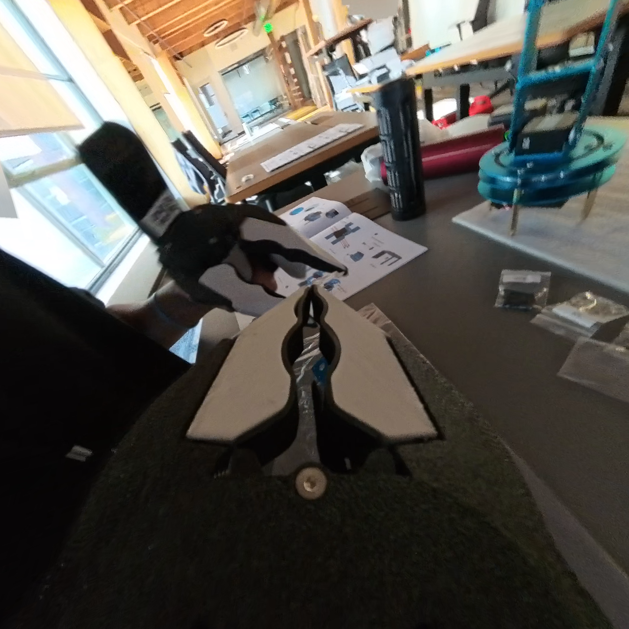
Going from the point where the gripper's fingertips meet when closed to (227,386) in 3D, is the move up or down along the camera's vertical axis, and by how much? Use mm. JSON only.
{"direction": "down", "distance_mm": 36}

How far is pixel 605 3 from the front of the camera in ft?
3.410

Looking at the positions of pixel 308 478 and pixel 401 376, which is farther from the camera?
pixel 401 376

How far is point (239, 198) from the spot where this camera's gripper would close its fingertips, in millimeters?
1030

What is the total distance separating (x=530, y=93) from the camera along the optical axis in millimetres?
266

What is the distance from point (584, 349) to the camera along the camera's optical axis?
0.204 m

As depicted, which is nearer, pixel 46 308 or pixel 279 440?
pixel 279 440

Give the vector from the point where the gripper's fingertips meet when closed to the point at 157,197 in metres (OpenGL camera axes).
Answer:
(-0.122, 0.077, -0.055)

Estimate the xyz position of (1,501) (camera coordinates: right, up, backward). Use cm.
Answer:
(-21.4, -12.7, -18.0)

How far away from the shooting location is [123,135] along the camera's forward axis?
0.539 ft

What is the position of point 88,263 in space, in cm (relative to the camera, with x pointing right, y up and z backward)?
(-202.9, 45.5, -237.0)

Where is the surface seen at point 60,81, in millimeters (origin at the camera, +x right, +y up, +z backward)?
(-2894, 2659, -3006)

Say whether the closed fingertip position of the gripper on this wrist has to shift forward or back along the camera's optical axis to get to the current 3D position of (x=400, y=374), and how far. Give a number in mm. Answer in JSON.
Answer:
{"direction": "back", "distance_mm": 72}

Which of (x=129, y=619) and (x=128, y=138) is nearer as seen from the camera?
(x=129, y=619)

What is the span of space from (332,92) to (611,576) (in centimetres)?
484.2

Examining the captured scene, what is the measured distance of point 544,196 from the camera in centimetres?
27.5

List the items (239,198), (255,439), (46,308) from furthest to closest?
(239,198) → (46,308) → (255,439)

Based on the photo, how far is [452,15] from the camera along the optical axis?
4361 mm

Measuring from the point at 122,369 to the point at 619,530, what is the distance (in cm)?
40.8

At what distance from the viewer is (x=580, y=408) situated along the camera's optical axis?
0.184 metres

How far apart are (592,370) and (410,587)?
0.802 feet

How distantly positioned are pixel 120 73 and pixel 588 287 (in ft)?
16.871

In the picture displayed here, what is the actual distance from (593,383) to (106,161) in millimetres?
357

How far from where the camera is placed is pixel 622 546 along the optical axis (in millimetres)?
137

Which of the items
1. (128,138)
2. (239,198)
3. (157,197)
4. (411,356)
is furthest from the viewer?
(239,198)

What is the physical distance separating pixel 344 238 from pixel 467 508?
45.1cm

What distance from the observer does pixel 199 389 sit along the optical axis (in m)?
0.076
